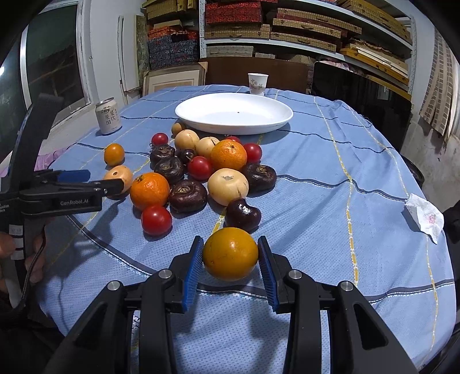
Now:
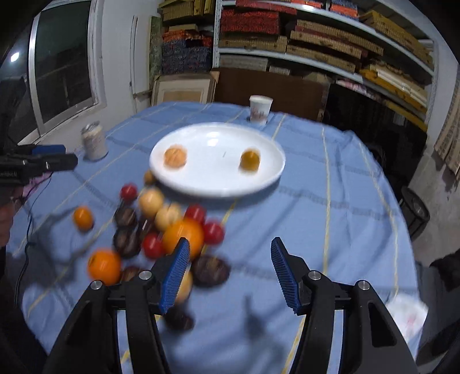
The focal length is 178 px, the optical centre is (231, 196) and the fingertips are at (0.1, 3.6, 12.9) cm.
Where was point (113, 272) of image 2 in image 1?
[163, 190]
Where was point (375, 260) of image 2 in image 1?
[384, 175]
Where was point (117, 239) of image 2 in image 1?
[160, 168]
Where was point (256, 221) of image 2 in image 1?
[282, 148]
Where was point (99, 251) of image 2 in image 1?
[145, 174]
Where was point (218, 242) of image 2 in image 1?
[259, 158]
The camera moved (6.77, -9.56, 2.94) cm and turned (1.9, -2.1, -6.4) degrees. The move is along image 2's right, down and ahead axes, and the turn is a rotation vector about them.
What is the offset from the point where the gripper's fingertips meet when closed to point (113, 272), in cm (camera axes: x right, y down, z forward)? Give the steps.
In image 1: (163, 190)
Lens distortion: too large to triangulate
Depth by eye ≈ 15.1 cm
Right of the camera ≈ -13.0 cm
Down from the camera ≈ 8.4 cm
Offset = (right, down, depth) − fingertips = (-13.0, 8.4, 15.1) − (0.1, 3.6, 12.9) = (-13.1, 4.8, 2.2) cm
Would closing now pinch that exact spot? no
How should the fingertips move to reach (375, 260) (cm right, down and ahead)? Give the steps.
In image 1: (384, 175)
Lens distortion: too large to triangulate
Depth by eye ≈ 19.0 cm
Right of the camera ≈ 22.0 cm
Down from the camera ≈ 9.9 cm
Offset = (right, down, depth) − fingertips = (22.0, 9.9, 19.0) − (0.1, 3.6, 12.9) = (21.9, 6.3, 6.1) cm
Would closing now pinch that exact spot? no
